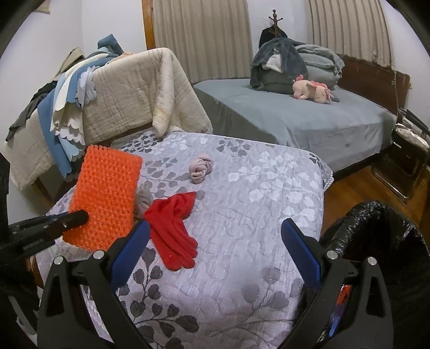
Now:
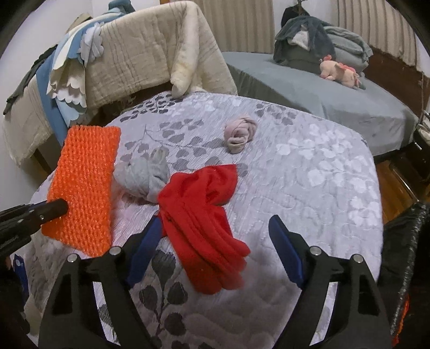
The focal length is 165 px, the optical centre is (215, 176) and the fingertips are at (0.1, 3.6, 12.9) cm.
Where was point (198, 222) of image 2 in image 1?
[167, 227]
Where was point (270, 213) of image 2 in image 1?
[216, 222]
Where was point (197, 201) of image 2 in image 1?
[168, 216]
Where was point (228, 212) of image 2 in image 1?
[187, 222]
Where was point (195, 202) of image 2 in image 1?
[167, 217]
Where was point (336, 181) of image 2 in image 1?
[272, 196]
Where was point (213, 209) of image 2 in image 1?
[177, 220]
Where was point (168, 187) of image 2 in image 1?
[150, 208]
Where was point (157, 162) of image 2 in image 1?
[143, 192]
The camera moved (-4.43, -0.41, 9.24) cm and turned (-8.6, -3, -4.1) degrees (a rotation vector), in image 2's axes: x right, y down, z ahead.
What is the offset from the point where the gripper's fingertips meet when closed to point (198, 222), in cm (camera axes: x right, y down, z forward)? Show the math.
Same point in image 1: (167, 227)
Lens distortion: too large to triangulate
Depth ~ 12.3 cm
Right of the camera = (x - centre x) * depth / focal length = (198 - 215) * 12.3 / 165 = -1.3 cm
Down from the camera = (y - centre y) * depth / focal length = (222 - 176) * 12.3 / 165 = 3.4 cm
Offset = (right, down, depth) - fingertips = (-1.3, 3.4, 12.3) - (0.1, 3.6, 12.9) = (-1.4, -0.2, -0.6) cm
Between the fingers? yes
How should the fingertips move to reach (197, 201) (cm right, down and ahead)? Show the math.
Same point in image 1: (168, 216)
Lens distortion: too large to triangulate
Depth ~ 14.2 cm
Right of the camera = (x - centre x) * depth / focal length = (197 - 215) * 14.2 / 165 = -1.5 cm
Down from the camera = (y - centre y) * depth / focal length = (201 - 176) * 14.2 / 165 = 2.2 cm
Offset = (right, down, depth) - fingertips = (-1.5, 2.2, 14.2) - (0.1, 3.6, 12.9) = (-1.6, -1.4, 1.3) cm
Between the fingers? no
